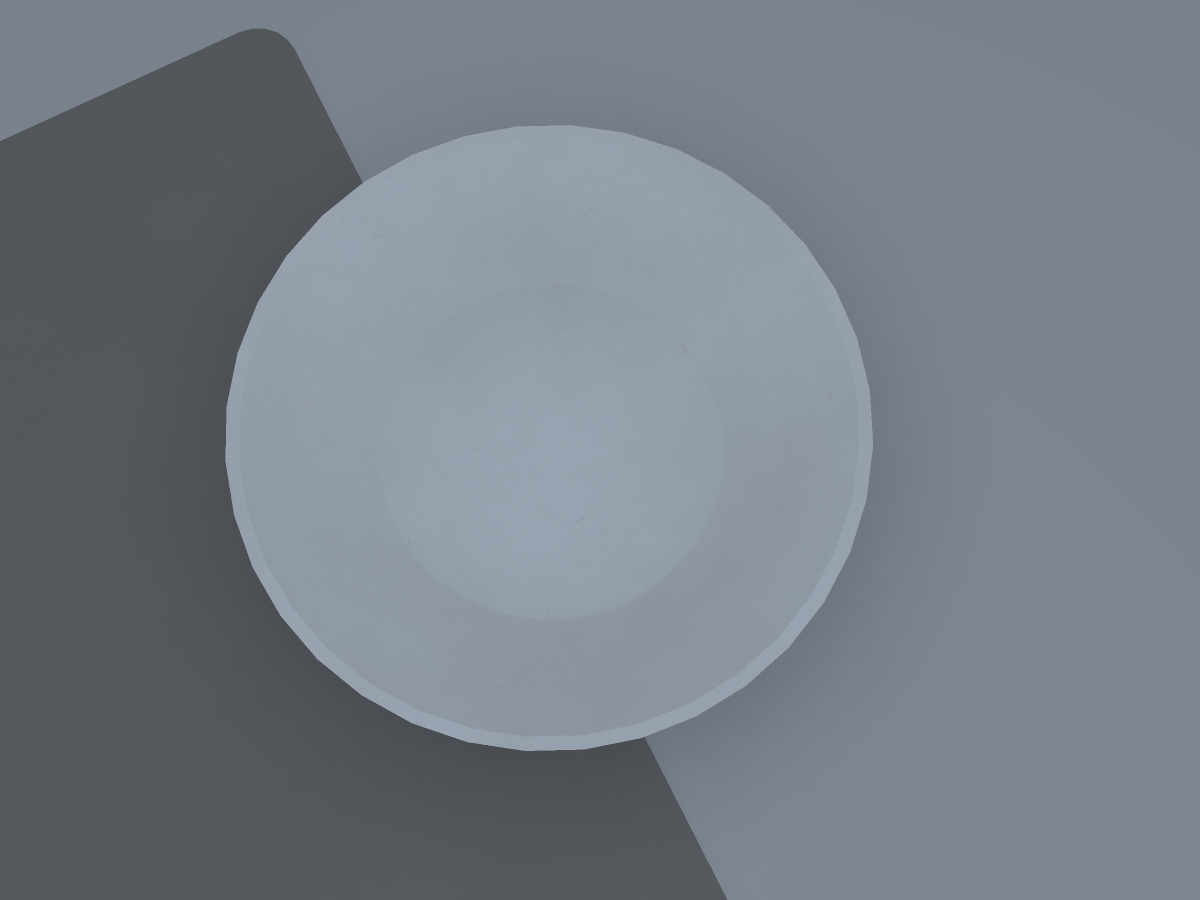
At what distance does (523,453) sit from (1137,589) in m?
0.141

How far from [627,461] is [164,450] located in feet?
0.348

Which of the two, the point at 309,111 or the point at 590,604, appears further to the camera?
the point at 309,111

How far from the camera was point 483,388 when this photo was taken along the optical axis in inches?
18.36

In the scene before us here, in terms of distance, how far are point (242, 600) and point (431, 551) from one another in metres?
0.044

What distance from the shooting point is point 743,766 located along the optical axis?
449 mm

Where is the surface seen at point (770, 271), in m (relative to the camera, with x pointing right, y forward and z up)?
(0.038, 0.457, 0.040)

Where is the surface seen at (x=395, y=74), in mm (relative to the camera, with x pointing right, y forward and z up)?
(-49, 490, 90)

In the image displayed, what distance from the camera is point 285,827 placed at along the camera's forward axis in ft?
1.463

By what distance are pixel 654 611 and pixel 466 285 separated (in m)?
0.087

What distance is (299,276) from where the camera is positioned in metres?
0.454

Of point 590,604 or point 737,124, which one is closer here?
point 590,604

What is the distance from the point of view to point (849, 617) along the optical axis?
45.7cm

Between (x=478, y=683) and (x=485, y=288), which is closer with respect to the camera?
(x=478, y=683)

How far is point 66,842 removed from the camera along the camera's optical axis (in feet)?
1.461

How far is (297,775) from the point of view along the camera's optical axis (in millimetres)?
449

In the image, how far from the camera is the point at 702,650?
1.438ft
